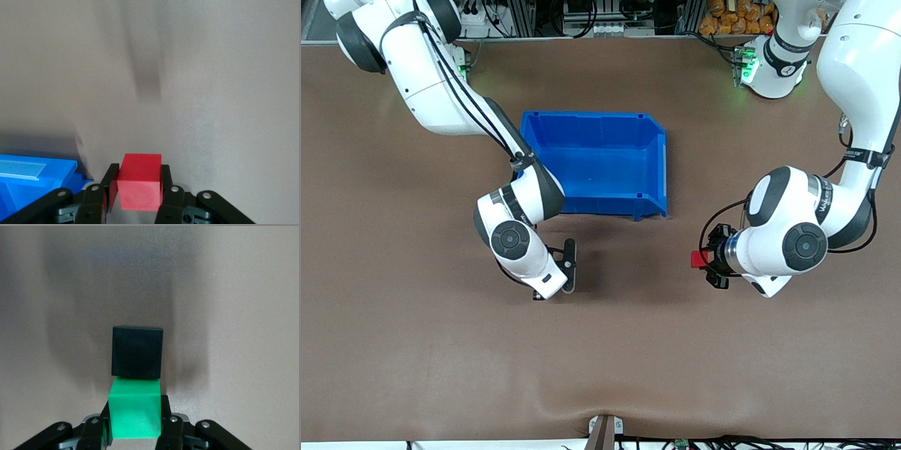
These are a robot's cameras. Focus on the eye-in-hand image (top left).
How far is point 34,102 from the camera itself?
297mm

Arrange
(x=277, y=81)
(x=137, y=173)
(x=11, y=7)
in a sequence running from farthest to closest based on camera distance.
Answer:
(x=11, y=7), (x=277, y=81), (x=137, y=173)

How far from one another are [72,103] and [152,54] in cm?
14.7

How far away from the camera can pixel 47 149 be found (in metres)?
0.33

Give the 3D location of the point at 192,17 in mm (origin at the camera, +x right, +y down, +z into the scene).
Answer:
(48, -112, 208)

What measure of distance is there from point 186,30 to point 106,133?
0.19 m

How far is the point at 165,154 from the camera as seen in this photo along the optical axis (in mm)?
288

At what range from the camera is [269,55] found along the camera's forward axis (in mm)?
209

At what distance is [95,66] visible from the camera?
0.833 ft

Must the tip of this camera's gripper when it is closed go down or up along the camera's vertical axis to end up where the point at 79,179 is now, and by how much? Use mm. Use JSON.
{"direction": "down", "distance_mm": 53}

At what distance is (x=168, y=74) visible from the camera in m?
0.24

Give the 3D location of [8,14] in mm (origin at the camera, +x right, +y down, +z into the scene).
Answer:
(-197, -137, 249)

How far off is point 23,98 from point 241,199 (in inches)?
15.81

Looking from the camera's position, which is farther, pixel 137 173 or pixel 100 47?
pixel 100 47

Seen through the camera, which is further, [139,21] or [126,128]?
[126,128]

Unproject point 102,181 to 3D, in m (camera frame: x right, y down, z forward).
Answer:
(-0.035, 0.049, 0.130)

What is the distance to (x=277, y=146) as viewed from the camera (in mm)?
249

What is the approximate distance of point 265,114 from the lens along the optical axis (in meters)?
0.23

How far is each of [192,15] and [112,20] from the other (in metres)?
0.10

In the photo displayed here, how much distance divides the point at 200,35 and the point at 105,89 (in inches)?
5.80

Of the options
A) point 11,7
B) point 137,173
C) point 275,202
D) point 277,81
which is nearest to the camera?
point 137,173

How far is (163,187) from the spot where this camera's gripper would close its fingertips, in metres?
0.04

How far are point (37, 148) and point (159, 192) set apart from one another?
29.7 centimetres

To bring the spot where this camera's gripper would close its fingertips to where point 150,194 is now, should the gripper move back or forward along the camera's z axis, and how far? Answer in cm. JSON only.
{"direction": "back", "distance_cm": 2.8}

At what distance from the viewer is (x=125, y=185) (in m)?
0.14

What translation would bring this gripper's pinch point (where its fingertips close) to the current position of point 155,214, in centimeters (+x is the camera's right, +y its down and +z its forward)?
(2.0, 13.9, 19.8)
